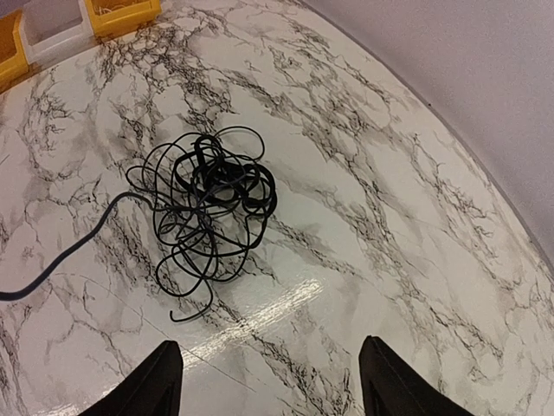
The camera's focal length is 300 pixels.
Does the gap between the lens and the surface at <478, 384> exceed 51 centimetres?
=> no
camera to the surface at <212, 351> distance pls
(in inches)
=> Roughly 8.8 inches.
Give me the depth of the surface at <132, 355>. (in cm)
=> Its depth is about 21.1 centimetres.
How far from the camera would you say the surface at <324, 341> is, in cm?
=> I'd estimate 23.7 centimetres.
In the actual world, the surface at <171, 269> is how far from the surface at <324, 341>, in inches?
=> Estimated: 5.8 inches.
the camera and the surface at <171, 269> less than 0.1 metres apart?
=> no
